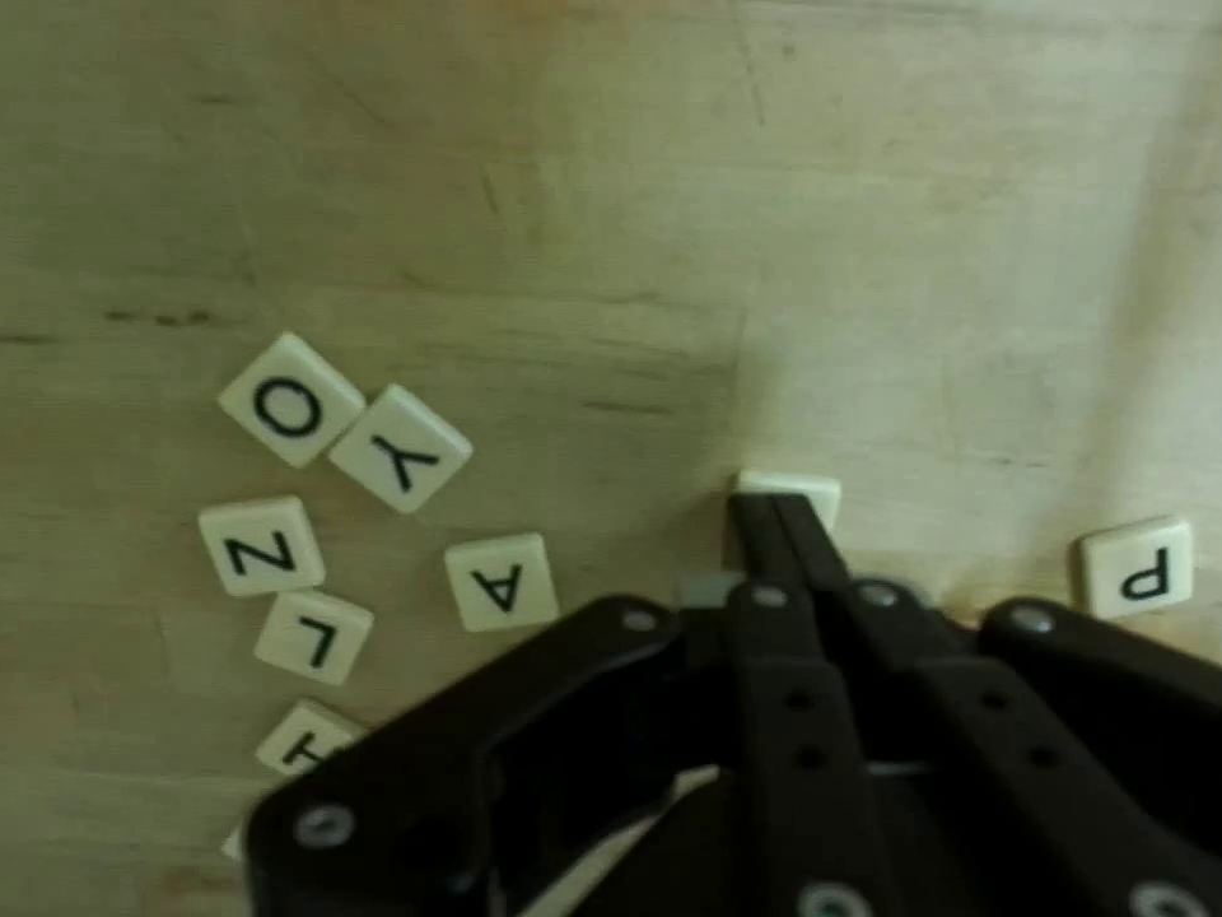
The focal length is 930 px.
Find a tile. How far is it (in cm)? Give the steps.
Pixel: (502, 582)
Opposite edges: (451, 591), (551, 576)
Span in the image = √((551 - 451)² + (591 - 576)²) = 101 px
Actual span ≈ 2.0 cm
Distance = focal length × actual span / span in the image = 930 × 2.0 / 101 = 18.4 cm
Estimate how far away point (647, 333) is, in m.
0.158
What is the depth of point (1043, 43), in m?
0.137
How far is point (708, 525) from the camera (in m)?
0.177
